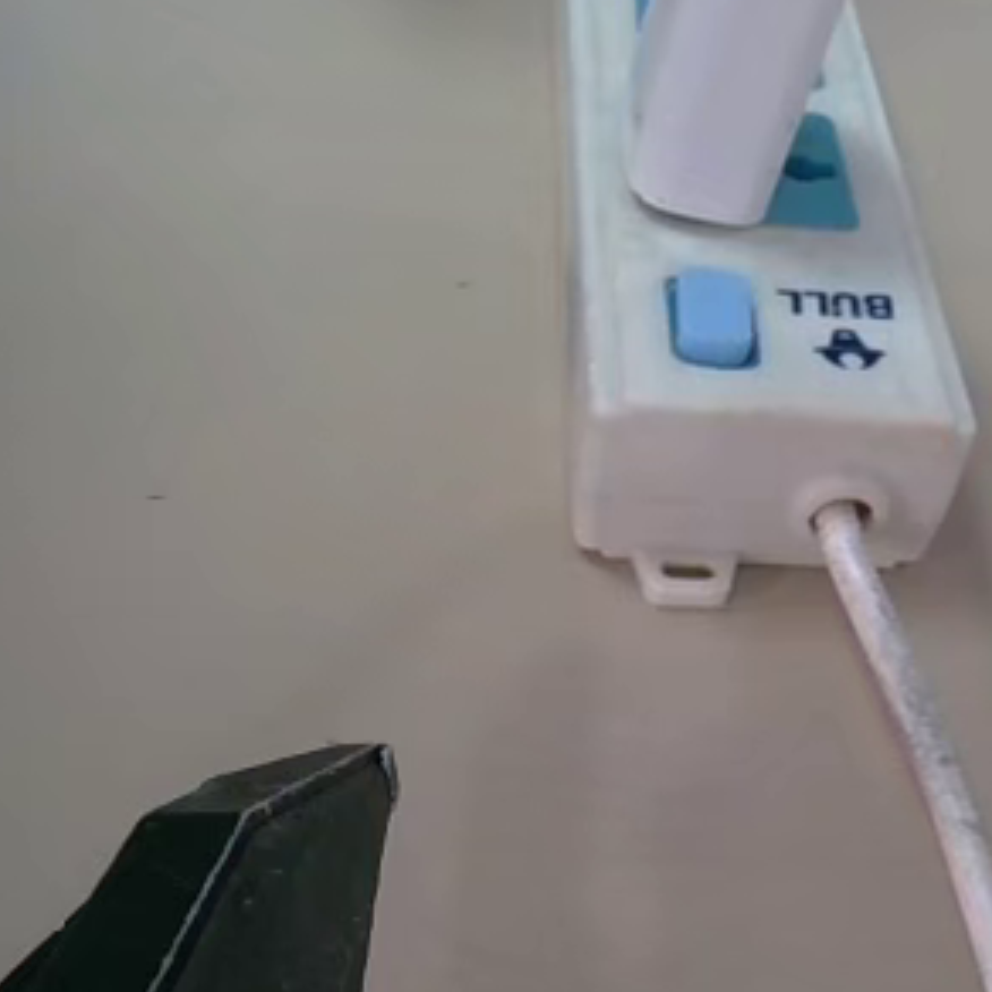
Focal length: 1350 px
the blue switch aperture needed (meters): 0.012
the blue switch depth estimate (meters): 0.190
